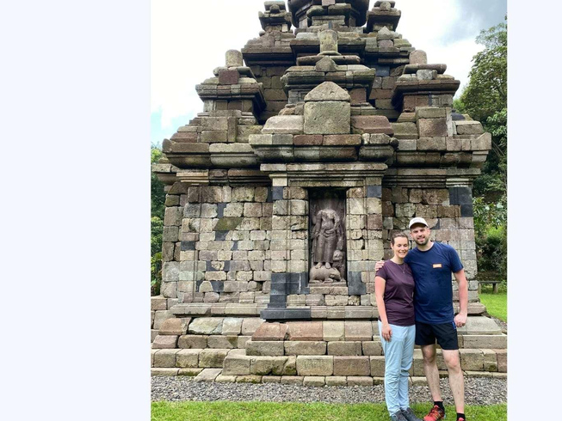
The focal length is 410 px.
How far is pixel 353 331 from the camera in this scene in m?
6.38

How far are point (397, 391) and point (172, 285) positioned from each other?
5.57 meters

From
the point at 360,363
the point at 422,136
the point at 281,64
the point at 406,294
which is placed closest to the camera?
the point at 406,294

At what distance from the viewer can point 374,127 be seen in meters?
6.89

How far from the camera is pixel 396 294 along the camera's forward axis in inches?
170

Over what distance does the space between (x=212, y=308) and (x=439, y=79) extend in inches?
236

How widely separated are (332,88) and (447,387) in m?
4.87

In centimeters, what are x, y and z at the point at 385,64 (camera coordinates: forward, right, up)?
(945, 238, 336)

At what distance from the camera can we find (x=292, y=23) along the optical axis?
11134 millimetres

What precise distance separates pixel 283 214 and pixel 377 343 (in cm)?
249

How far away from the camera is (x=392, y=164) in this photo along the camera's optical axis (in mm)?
7340

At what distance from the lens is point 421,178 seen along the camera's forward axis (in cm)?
739

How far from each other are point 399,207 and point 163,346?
4865 mm

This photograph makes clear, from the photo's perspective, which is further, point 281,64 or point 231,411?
point 281,64

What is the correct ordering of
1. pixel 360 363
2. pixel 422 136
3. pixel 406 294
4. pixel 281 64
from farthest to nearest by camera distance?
pixel 281 64 > pixel 422 136 > pixel 360 363 > pixel 406 294

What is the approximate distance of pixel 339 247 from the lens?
687cm

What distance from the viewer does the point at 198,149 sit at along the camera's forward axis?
24.9 ft

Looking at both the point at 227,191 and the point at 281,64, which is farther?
the point at 281,64

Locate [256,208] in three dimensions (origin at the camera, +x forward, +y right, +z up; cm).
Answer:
(769, -47, 4)

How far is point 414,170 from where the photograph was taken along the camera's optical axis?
7367mm

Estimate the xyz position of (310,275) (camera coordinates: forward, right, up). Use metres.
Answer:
(6.82, 0.48, -1.08)

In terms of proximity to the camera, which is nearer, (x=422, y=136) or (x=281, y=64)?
(x=422, y=136)

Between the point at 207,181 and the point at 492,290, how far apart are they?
16.2 metres
